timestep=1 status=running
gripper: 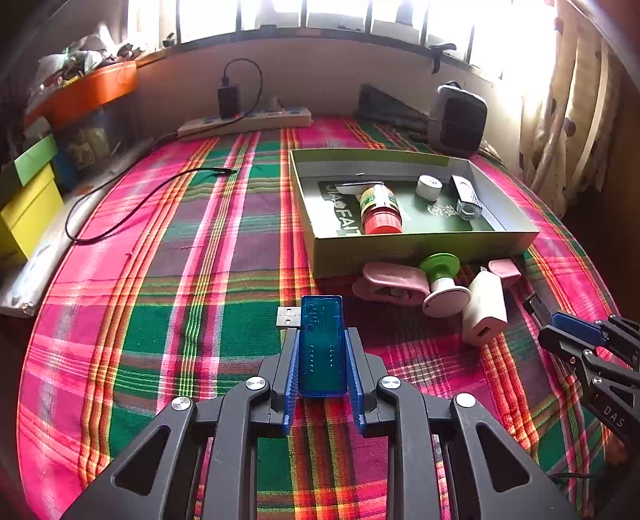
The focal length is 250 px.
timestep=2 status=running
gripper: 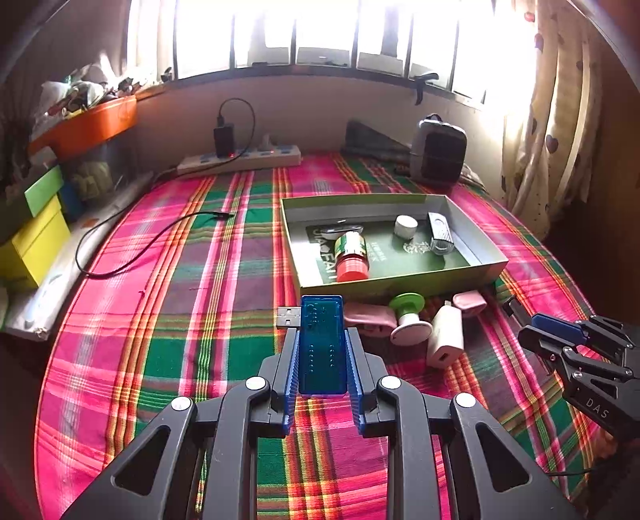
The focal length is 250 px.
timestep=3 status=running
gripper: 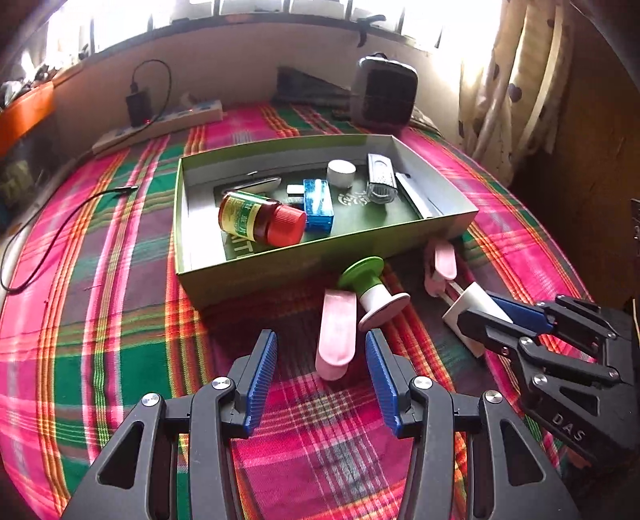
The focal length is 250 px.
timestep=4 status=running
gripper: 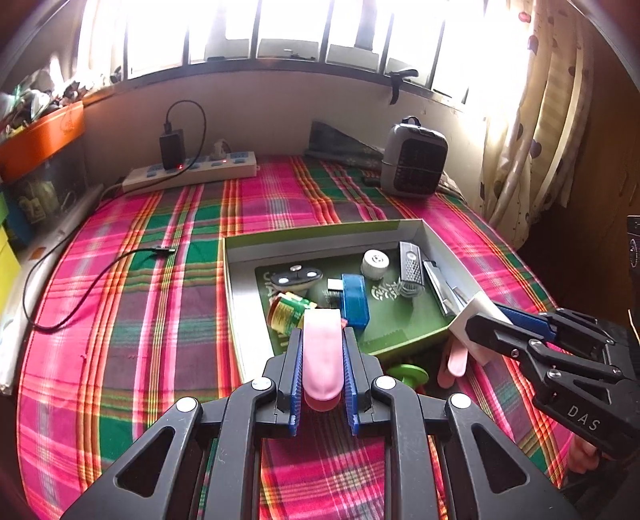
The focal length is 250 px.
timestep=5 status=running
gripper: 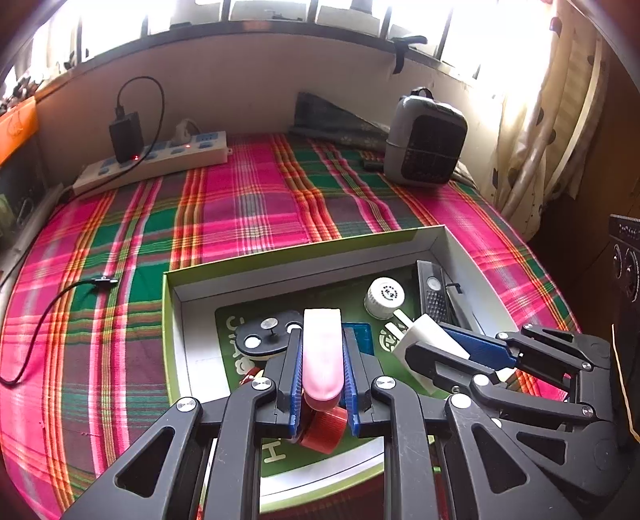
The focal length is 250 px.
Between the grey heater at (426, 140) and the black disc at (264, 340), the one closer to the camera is the black disc.
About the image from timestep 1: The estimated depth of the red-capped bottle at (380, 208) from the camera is 174 mm.
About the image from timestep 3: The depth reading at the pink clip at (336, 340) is 114 mm.
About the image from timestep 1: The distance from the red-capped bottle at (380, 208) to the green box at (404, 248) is 37 mm.
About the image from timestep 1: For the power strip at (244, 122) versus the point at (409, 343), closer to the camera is the point at (409, 343).
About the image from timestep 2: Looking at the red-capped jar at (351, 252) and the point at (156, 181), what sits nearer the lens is the red-capped jar at (351, 252).
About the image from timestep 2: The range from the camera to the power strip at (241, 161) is 431 mm.
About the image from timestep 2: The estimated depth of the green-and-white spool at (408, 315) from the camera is 180 mm.
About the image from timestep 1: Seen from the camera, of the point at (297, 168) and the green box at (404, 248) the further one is the point at (297, 168).
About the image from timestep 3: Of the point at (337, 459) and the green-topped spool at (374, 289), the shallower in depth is the point at (337, 459).
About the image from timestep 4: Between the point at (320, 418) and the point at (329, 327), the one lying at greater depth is the point at (320, 418).
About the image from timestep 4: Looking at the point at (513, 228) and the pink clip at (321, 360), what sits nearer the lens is the pink clip at (321, 360).
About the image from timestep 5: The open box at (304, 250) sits 171 mm from the camera.
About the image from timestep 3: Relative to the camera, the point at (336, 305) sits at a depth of 127 mm.
